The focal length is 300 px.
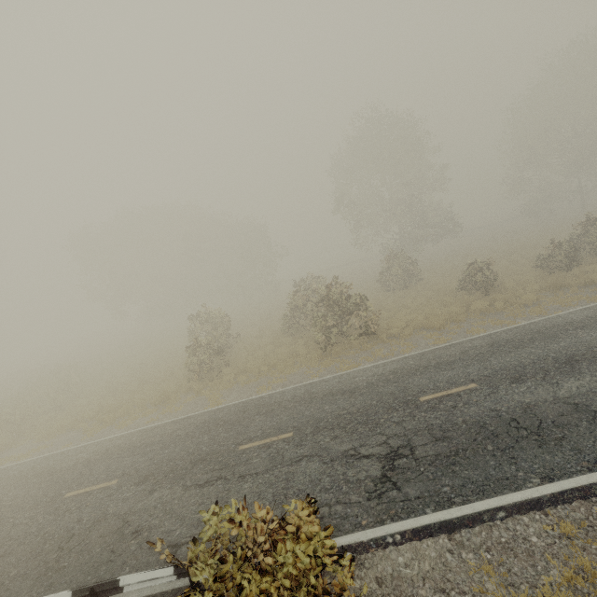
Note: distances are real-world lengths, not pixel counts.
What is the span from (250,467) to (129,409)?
34.5 ft

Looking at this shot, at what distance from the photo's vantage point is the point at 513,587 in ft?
14.8

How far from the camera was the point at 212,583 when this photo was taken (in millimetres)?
3359

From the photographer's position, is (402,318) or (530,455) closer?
(530,455)

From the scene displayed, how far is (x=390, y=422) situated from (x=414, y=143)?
1162 inches

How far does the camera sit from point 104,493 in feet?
29.9

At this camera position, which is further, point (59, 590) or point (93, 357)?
point (93, 357)

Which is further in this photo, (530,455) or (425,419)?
(425,419)

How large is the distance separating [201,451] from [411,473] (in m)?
6.64

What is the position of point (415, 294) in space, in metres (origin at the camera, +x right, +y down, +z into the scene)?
(8.75, -0.31, 22.31)

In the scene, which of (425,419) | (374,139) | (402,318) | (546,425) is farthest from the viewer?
(374,139)

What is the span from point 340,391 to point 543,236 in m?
30.2

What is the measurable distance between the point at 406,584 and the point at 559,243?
20.0 m

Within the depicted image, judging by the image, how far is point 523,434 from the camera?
689 cm

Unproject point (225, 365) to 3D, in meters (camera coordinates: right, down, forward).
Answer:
(-4.40, 4.00, 17.92)

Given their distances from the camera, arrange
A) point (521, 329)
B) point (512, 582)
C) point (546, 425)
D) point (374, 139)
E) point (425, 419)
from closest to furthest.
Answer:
1. point (512, 582)
2. point (546, 425)
3. point (425, 419)
4. point (521, 329)
5. point (374, 139)

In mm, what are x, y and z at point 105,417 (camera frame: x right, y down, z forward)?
(-10023, 6188, 15531)

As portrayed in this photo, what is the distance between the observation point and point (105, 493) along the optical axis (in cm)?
909

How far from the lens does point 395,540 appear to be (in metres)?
5.55
